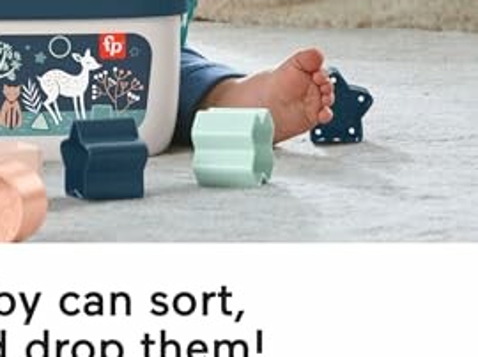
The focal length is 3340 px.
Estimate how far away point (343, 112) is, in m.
2.043
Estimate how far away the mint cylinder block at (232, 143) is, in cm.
190.6
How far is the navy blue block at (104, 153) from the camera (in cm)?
187.0
